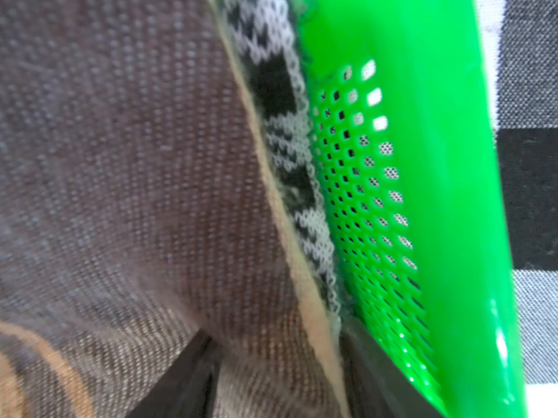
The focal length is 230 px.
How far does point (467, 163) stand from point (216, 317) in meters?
0.079

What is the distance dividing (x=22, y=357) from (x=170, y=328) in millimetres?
69

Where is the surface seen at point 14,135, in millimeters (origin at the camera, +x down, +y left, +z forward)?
(-17, 65, 56)

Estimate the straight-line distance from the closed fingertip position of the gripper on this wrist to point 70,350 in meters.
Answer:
0.089

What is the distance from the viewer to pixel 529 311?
150mm

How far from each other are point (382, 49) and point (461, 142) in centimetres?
2.7

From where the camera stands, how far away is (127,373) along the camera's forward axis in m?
0.099

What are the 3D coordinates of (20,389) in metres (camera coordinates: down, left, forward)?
(0.076, 0.116, 0.104)

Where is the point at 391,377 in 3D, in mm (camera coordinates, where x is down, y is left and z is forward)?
(43, -31, 65)

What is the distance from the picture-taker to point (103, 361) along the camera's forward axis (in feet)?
0.324

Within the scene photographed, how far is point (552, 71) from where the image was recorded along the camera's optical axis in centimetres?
12.4

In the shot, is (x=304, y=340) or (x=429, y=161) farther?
(x=304, y=340)

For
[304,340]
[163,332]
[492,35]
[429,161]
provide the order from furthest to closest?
[492,35] → [163,332] → [304,340] → [429,161]

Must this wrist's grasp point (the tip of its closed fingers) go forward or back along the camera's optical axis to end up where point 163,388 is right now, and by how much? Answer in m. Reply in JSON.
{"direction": "back", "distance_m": 0.034}

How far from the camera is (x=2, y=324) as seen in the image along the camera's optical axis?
93 mm

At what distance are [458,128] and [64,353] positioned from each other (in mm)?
160

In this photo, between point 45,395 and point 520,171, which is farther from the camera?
point 520,171

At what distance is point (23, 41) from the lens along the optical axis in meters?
0.051

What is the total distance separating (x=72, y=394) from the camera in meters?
0.104

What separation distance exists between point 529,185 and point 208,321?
181 millimetres

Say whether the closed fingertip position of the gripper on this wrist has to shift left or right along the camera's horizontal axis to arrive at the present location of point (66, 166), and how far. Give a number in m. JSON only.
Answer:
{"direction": "left", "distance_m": 0.057}

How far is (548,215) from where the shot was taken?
137mm

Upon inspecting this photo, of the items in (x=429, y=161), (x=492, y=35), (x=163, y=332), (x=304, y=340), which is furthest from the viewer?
(x=492, y=35)

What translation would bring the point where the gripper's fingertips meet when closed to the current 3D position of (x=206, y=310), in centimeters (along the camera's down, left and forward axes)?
(-1.8, 2.3, -1.8)

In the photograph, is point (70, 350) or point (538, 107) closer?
point (70, 350)

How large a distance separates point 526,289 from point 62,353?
0.821 feet

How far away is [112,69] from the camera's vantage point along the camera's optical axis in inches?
2.15
